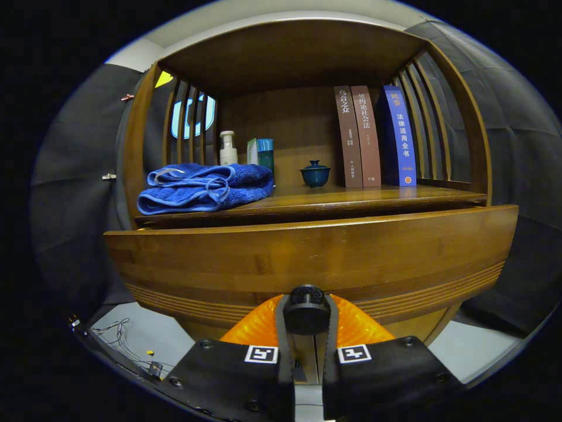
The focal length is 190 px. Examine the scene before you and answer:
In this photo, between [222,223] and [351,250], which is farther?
[222,223]

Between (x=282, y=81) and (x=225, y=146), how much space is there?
0.279 meters

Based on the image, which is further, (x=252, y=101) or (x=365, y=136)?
(x=252, y=101)

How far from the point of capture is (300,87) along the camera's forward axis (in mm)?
475

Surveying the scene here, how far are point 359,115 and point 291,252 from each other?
0.353 meters

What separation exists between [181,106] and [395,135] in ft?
1.551

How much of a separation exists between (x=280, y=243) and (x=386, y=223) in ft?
0.260

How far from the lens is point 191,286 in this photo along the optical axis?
15.8cm

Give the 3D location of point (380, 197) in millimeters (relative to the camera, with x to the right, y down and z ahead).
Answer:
(111, -18, 194)

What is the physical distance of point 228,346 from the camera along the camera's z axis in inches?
2.48

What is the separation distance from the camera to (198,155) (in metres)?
0.439

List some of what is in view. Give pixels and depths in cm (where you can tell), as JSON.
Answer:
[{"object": "teal container", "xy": [265, 153], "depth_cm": 41.5}, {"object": "folded blue towel", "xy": [205, 186]}, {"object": "pale pump bottle", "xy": [228, 149], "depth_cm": 43.2}, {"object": "countertop", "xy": [339, 199]}, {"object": "blue book", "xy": [400, 136], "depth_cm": 30.1}, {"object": "dark round drawer knob", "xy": [305, 298]}]

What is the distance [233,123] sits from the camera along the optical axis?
1.709 ft

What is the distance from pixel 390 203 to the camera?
6.99 inches

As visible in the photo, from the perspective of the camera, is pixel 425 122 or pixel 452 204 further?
pixel 425 122

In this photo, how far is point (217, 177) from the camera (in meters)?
0.211

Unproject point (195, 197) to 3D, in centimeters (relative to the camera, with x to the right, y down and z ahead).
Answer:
(-10.2, -1.9, 21.0)

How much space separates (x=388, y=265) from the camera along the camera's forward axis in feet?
0.421
